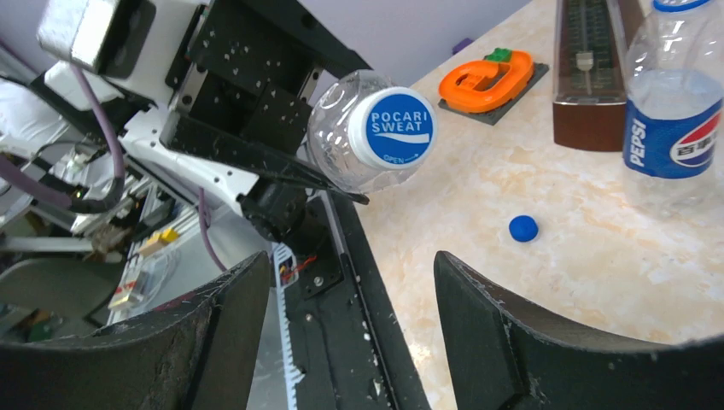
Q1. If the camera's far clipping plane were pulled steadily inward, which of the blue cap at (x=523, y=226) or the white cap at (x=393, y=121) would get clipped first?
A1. the blue cap

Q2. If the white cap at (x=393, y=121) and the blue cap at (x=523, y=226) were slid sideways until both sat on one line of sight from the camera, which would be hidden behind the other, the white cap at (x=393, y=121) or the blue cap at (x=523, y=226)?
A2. the blue cap

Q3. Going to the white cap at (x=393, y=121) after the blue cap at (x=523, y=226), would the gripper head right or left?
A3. left

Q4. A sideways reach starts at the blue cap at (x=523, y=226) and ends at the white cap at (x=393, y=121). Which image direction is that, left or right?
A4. left

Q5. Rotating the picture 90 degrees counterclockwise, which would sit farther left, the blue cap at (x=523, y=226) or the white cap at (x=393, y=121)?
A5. the white cap

